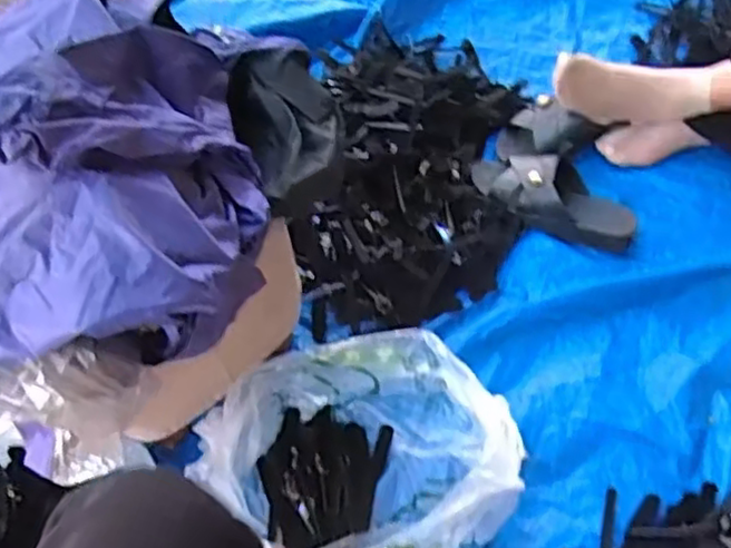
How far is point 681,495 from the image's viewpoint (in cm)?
79.6

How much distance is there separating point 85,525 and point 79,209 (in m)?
0.278

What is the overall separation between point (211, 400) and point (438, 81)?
1.826 feet

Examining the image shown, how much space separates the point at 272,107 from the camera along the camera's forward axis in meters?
0.755

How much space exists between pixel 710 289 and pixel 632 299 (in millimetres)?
110

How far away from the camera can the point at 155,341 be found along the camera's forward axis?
25.17 inches

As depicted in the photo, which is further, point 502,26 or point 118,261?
point 502,26

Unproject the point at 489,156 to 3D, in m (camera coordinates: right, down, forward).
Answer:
(0.183, -0.173, 1.115)

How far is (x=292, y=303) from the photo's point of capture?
33.53 inches

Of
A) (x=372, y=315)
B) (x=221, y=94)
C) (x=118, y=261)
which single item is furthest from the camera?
(x=372, y=315)

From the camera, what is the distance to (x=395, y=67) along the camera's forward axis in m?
1.165

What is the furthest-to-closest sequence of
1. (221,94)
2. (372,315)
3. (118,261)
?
(372,315) > (221,94) > (118,261)

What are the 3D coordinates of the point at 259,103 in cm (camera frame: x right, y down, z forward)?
(-10.7, -17.1, 76.0)

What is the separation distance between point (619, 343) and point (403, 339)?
27.9cm

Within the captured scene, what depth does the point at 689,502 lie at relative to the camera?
31.05 inches

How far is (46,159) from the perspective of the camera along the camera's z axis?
55.7 centimetres

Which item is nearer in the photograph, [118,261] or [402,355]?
[118,261]

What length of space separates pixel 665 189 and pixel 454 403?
465 millimetres

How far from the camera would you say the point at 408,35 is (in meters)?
1.261

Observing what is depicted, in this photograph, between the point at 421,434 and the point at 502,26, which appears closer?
the point at 421,434

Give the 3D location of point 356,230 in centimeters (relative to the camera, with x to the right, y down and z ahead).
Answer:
(-1.2, -5.7, 98.6)

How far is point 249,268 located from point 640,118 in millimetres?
677

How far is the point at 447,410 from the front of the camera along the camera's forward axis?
2.802 feet
